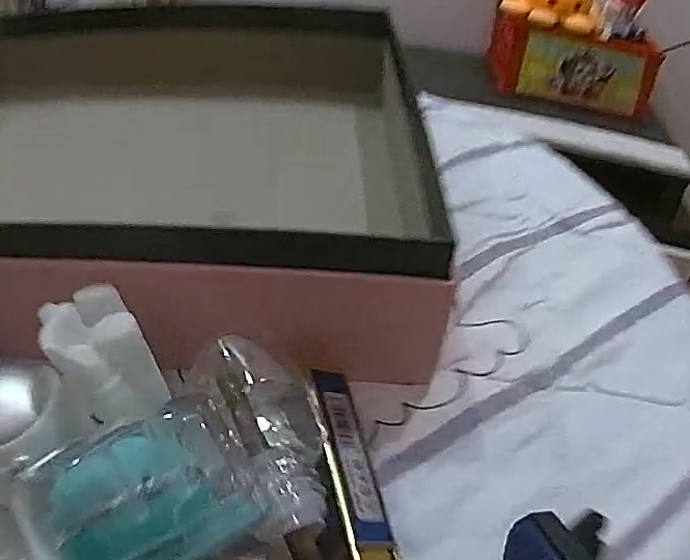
Camera distance of pixel [225, 22] (centimetres)? Roughly is fine.
36 cm.
Camera distance of pixel [166, 61] (centimetres)? Roughly is fine.
38 cm.
Camera distance of pixel [44, 121] (centimetres)? Roughly is fine.
34 cm.
Camera distance of pixel [57, 188] (centimetres)? Roughly is fine.
29 cm.
Camera distance of pixel [490, 166] (centimetres)? Roughly is fine.
34 cm.
Camera distance of pixel [308, 262] (centimetres)? Roughly is fine.
19 cm.
Work out how far pixel [242, 270] is from the camera's viewpoint. Measure in centimetres. Roughly is fine.
19 cm.
